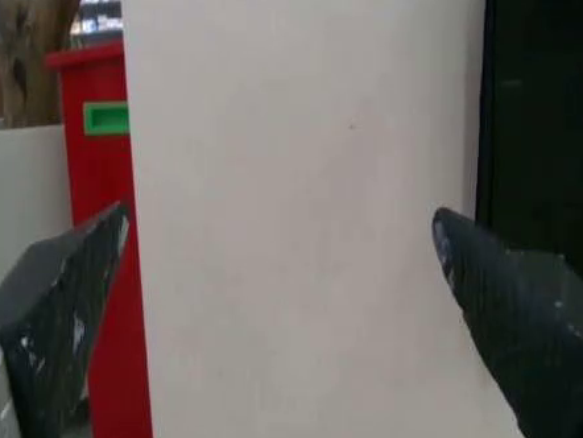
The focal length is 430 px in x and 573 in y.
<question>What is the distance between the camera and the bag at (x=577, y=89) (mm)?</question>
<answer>457mm</answer>
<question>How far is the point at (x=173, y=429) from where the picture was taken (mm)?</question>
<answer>598mm</answer>
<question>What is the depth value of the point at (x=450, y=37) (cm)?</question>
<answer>49.7cm</answer>
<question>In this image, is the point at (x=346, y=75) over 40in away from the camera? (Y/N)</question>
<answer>N</answer>
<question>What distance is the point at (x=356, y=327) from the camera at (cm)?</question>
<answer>56.2cm</answer>
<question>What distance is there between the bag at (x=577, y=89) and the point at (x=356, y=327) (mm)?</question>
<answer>301mm</answer>
